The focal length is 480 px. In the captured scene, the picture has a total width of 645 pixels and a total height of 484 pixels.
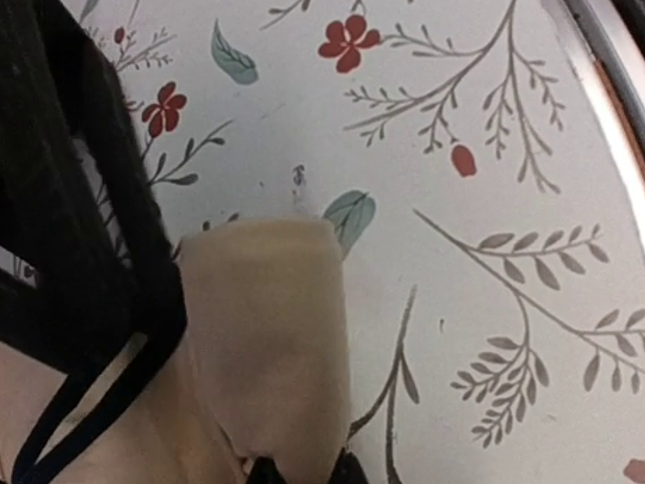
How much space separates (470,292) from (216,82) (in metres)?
0.097

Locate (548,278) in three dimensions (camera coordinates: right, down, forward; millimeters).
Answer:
(52, 9, 102)

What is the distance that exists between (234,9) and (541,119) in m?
0.104

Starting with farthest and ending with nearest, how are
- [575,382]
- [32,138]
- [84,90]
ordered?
[84,90] → [575,382] → [32,138]

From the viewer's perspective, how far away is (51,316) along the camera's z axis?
0.217 feet

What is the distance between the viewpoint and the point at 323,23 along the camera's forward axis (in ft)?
0.438

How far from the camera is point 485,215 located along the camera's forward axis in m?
0.110

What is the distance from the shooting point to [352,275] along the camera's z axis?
11.7 cm

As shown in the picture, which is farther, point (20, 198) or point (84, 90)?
point (84, 90)

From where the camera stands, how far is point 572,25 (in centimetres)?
11.0

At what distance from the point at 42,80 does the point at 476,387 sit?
106 mm

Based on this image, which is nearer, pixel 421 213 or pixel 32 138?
pixel 32 138

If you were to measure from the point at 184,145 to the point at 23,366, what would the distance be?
0.098 metres

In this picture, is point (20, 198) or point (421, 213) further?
point (421, 213)

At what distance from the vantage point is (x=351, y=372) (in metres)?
0.112

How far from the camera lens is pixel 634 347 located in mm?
93

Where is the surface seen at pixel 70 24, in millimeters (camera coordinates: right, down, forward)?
(-67, -58, 106)

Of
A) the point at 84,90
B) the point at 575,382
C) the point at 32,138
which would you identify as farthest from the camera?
the point at 84,90

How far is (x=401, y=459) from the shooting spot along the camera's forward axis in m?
0.105

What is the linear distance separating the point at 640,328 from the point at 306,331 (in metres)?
0.077

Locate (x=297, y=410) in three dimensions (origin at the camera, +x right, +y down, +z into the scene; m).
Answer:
(-0.004, 0.030, 0.082)

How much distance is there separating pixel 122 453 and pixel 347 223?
8.7cm

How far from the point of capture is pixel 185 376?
0.112 meters
